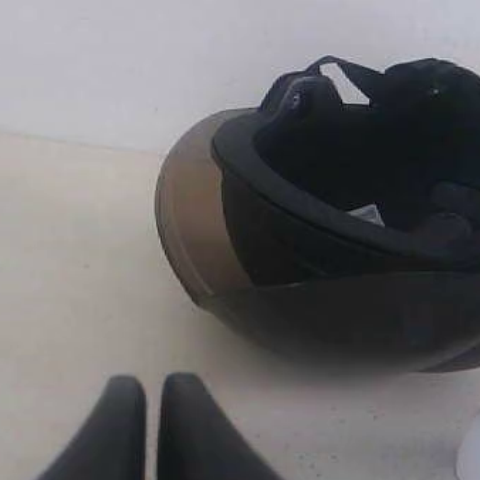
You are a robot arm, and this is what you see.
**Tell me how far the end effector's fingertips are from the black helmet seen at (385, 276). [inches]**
8 inches.

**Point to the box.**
Not in view.

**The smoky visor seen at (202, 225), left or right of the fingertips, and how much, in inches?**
Right by 1 inch.

